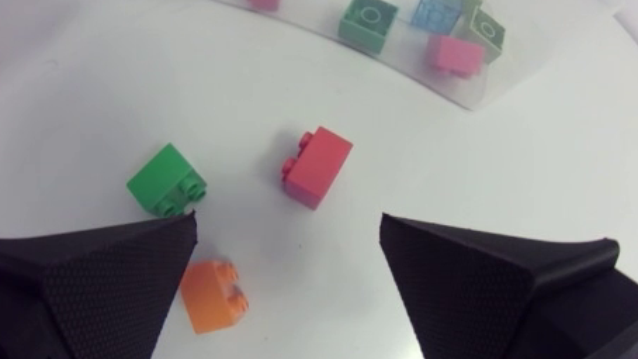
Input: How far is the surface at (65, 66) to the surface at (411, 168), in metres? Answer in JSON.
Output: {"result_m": 0.265}
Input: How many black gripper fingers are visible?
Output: Two
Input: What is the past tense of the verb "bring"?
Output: The past tense of "bring" is "brought".
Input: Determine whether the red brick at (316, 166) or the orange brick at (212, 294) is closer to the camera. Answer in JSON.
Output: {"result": "orange brick"}
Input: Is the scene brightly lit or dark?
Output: Brightly lit
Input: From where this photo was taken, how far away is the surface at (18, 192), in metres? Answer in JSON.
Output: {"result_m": 0.152}
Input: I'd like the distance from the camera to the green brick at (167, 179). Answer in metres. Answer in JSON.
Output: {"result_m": 0.139}
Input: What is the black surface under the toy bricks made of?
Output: The surface under the bricks isn't black; it is white, and its material isn't clear.
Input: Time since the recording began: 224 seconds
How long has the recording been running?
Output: The recording has been running for 224 seconds.
